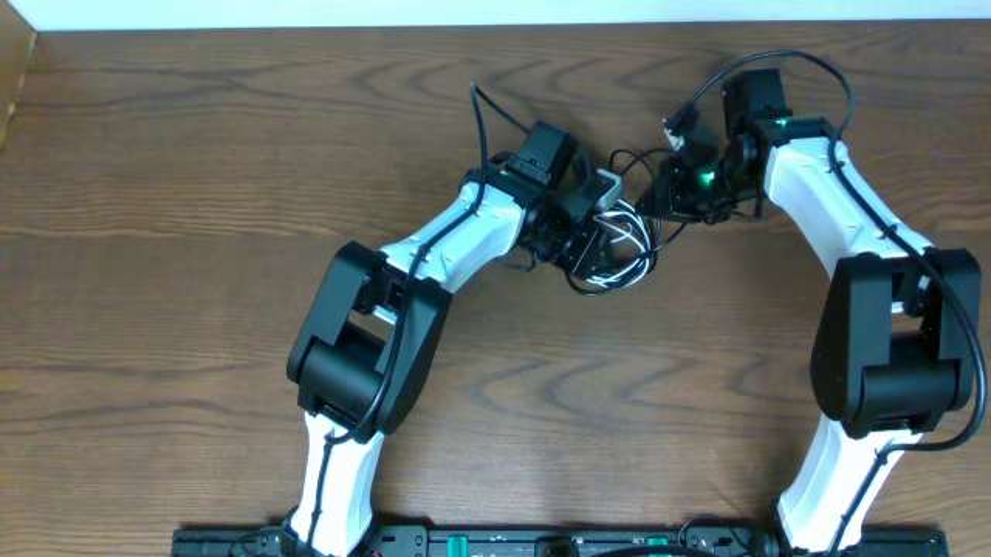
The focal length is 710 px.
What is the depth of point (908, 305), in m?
0.528
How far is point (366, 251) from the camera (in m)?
0.529
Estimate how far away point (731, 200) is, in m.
0.774
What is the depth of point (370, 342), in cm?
54.0
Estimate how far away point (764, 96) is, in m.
0.724
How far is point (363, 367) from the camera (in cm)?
52.3
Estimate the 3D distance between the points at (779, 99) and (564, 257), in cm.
28.4
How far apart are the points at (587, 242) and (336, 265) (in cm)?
37.2
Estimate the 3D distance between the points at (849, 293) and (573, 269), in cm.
36.4
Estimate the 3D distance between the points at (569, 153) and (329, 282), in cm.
34.6
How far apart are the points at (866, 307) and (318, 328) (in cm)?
38.9
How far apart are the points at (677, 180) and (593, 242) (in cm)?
11.8
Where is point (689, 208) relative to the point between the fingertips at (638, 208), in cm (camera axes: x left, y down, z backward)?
-3.9, 0.9, 9.5
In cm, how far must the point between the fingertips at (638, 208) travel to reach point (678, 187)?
10.5
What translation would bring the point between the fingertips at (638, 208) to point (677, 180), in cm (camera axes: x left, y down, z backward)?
-2.4, -2.2, 10.0
